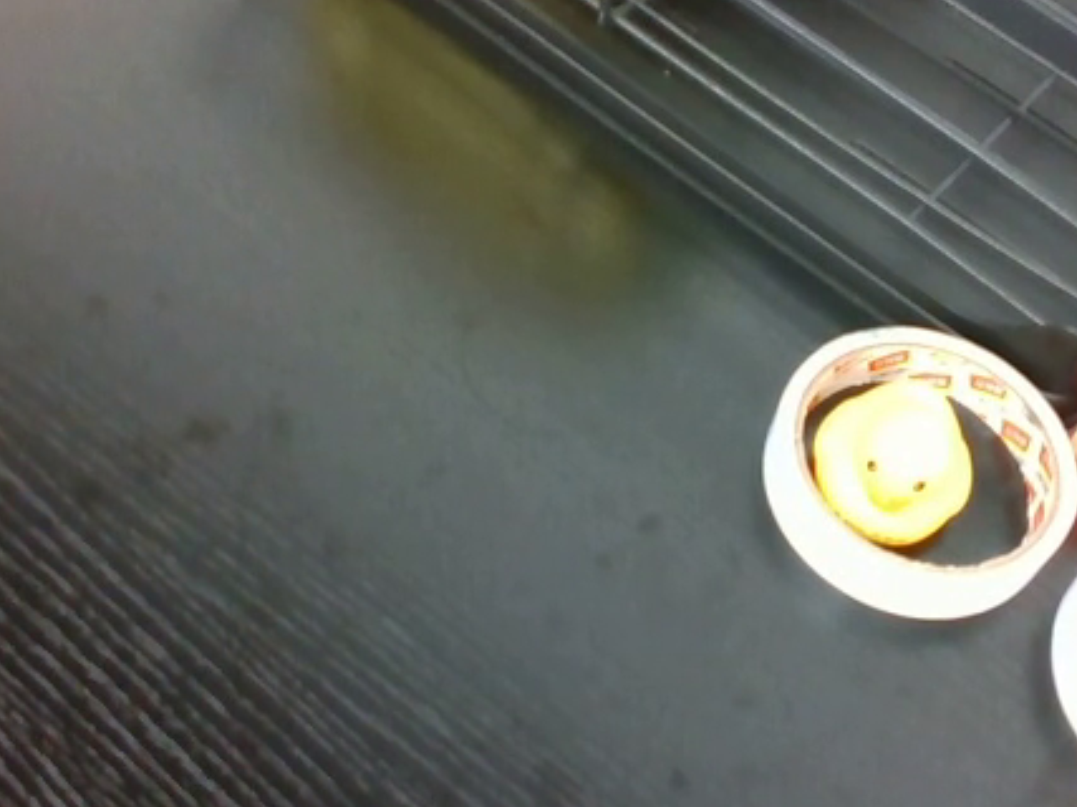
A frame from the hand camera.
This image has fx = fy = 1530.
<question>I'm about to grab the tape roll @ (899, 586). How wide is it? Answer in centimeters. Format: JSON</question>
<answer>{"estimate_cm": 9.1}</answer>
